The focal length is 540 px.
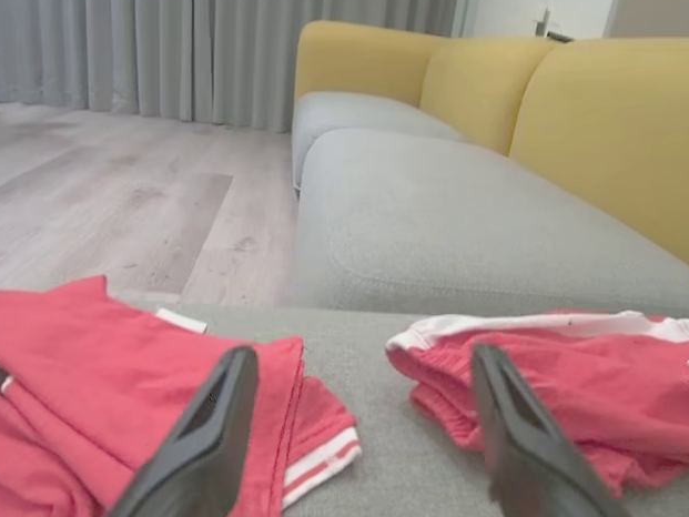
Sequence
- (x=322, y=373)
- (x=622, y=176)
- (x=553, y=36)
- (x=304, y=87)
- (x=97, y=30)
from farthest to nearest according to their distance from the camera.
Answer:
(x=97, y=30), (x=304, y=87), (x=553, y=36), (x=622, y=176), (x=322, y=373)

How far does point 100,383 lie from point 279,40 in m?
3.539

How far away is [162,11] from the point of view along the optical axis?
335.7cm

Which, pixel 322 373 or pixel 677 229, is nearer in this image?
pixel 322 373

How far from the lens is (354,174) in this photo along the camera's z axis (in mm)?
992

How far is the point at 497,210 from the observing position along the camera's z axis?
2.731 feet

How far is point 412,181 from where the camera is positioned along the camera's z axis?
0.944m

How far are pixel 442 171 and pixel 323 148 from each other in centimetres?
38.2

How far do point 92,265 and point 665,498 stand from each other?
1342mm

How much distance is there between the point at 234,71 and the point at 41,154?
4.948ft

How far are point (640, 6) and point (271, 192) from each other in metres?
1.364

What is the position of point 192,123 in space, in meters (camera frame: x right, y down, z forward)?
(-0.940, -0.829, 3.496)

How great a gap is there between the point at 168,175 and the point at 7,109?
159.2cm

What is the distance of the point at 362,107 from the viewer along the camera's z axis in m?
2.195

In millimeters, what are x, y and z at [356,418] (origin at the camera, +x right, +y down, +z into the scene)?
(6, 84, 277)

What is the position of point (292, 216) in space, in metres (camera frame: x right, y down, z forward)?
(-0.179, -0.141, 1.916)

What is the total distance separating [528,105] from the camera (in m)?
1.570

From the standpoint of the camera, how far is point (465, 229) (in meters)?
0.723

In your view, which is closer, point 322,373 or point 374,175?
point 322,373

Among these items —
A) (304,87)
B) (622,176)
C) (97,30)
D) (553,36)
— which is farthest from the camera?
(97,30)

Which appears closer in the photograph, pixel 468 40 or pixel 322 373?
pixel 322 373

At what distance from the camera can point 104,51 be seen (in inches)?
133.74

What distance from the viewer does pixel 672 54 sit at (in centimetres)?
103.3
